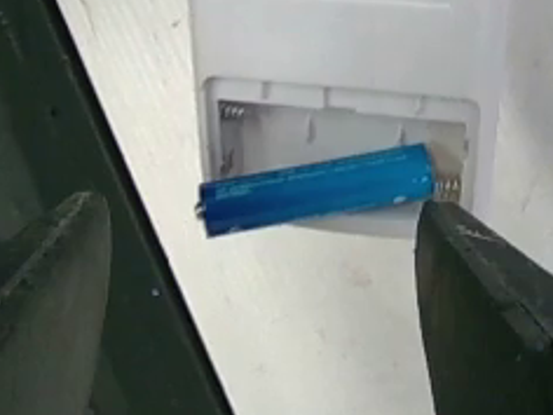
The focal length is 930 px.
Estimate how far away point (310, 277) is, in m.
0.317
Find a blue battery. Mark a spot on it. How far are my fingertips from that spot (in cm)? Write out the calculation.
Where the fingertips would meet: at (258, 221), depth ≈ 14.9 cm
Blue battery: at (378, 179), depth ≈ 16.6 cm
Ahead = object depth - fingertip depth = 16.6 - 14.9 = 1.7 cm
Right of the fingertips ≈ 2.1 cm
Down from the fingertips ≈ -0.5 cm
Distance = sqrt(ahead^2 + right^2 + down^2) = sqrt(1.7^2 + 2.1^2 + (-0.5)^2) = 2.7 cm
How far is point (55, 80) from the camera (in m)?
0.344
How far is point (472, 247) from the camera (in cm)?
11.8
